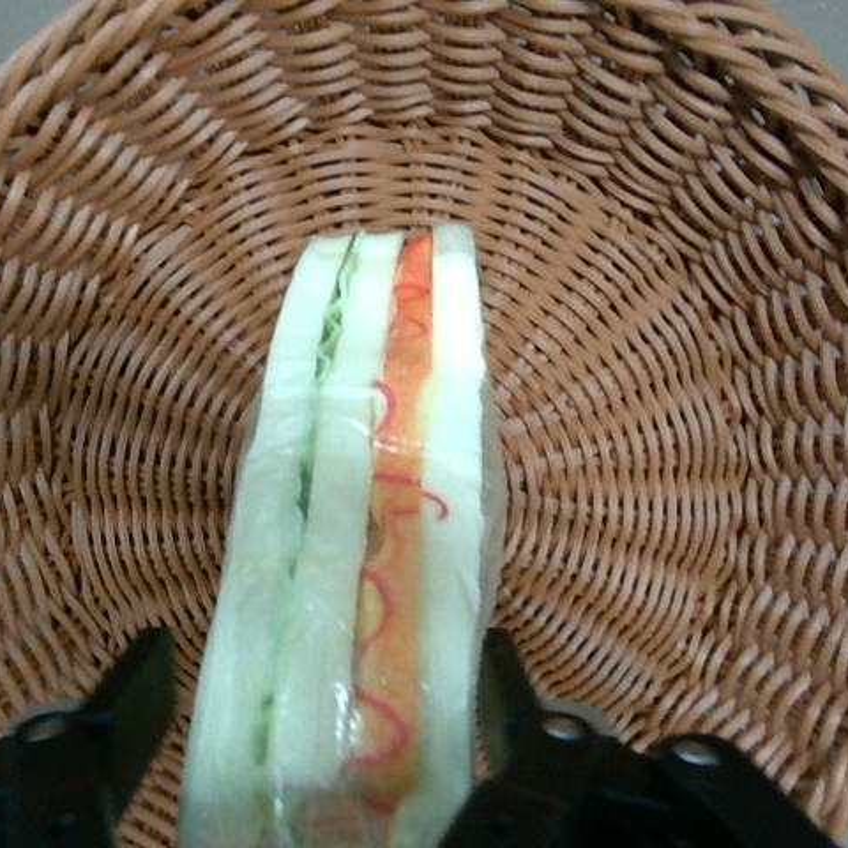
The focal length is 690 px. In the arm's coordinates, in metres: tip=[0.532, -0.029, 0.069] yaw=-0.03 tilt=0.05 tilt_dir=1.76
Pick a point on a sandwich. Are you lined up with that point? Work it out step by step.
Sandwich: pixel (357, 530)
Spot straight below the gripper: (330, 652)
Offset right in the picture ≈ 0.008 m
Offset up in the picture ≈ 0.037 m
Picture right, in the arm's axes = (cos(yaw), sin(yaw)) = (cos(-0.03), sin(-0.03)) = (1.000, -0.030)
Picture up, in the arm's axes = (-sin(yaw), cos(yaw)) = (0.030, 1.000)
Move = offset right × picture right + offset up × picture up = 0.008 × (1.000, -0.030) + 0.037 × (0.030, 1.000) = (0.009, 0.037) m
Goal = tip + move = (0.532, -0.029) + (0.009, 0.037) = (0.541, 0.008) m
Length of the move = √(0.009² + 0.037²) = 0.038 m
Lined up (within 0.02 m)? 0.038 ≥ 0.02, so no
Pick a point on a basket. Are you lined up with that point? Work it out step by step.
Basket: pixel (25, 405)
Spot straight below the gripper: (330, 652)
Offset right in the picture ≈ -0.097 m
Offset up in the picture ≈ 0.056 m
Picture right, in the arm's axes = (cos(yaw), sin(yaw)) = (cos(-0.03), sin(-0.03)) = (1.000, -0.030)
Picture up, in the arm's axes = (-sin(yaw), cos(yaw)) = (0.030, 1.000)
Move = offset right × picture right + offset up × picture up = -0.097 × (1.000, -0.030) + 0.056 × (0.030, 1.000) = (-0.095, 0.059) m
Goal = tip + move = (0.532, -0.029) + (-0.095, 0.059) = (0.437, 0.030) m
Length of the move = √((-0.095)² + 0.059²) = 0.112 m
Lined up (within 0.02 m)? 0.112 ≥ 0.02, so no
